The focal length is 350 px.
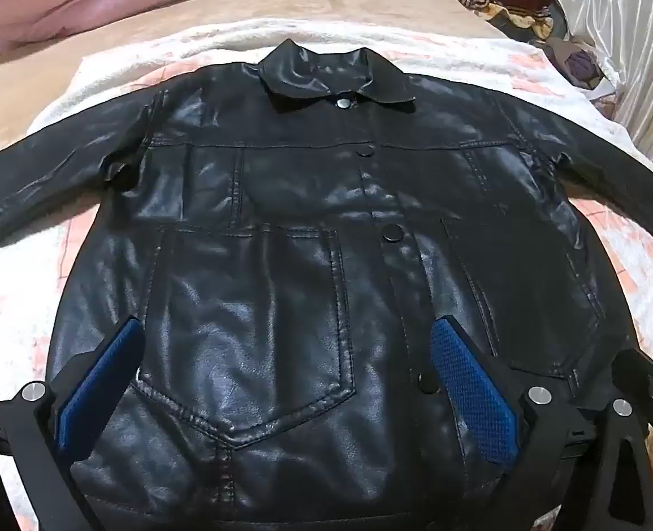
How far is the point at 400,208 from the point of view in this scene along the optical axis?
27.6 centimetres

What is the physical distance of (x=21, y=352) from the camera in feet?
0.567

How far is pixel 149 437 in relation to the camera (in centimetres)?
15.7

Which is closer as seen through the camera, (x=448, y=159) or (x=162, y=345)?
(x=162, y=345)

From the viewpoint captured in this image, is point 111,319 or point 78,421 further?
point 111,319

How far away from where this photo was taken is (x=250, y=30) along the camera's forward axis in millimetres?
502

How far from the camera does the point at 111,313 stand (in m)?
0.191

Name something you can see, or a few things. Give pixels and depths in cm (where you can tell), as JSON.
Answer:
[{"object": "black leather jacket", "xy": [285, 226], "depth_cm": 25.7}, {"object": "shiny curtain", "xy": [652, 5]}]

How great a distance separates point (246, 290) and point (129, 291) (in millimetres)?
79

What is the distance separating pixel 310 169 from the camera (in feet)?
0.939

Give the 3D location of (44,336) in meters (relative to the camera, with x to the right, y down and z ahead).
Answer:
(-0.196, 0.058, 0.184)

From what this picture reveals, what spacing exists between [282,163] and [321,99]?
4.90 inches

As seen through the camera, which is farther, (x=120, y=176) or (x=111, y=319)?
(x=120, y=176)

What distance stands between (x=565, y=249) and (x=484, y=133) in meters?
0.169

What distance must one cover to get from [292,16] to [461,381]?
2.615 feet

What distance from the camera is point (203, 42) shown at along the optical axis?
1.483ft

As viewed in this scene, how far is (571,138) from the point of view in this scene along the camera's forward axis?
1.167 ft

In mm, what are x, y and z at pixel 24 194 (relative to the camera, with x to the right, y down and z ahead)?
(-286, -59, 234)
